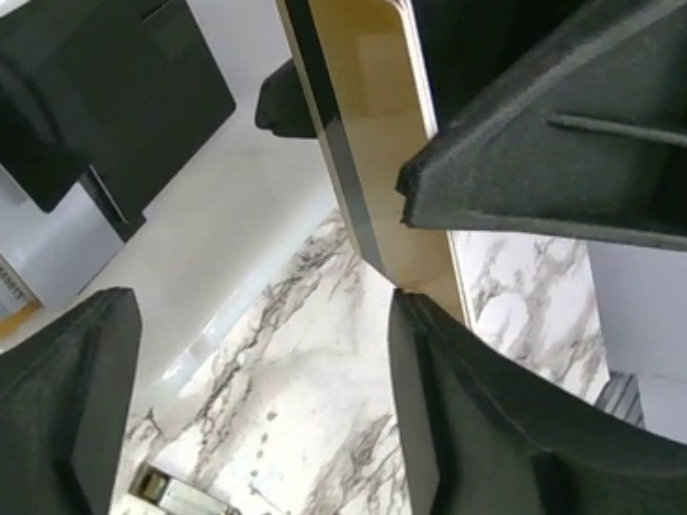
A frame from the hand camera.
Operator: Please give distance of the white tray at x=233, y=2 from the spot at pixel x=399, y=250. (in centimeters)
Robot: 16.1 centimeters
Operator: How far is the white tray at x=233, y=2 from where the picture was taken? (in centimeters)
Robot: 28.7 centimeters
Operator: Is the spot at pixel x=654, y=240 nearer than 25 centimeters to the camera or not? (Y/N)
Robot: Y
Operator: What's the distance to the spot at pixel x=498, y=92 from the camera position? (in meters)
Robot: 0.139 meters
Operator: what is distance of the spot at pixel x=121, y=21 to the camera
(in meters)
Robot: 0.265 meters
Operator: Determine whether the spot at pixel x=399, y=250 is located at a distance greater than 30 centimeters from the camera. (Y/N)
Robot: N
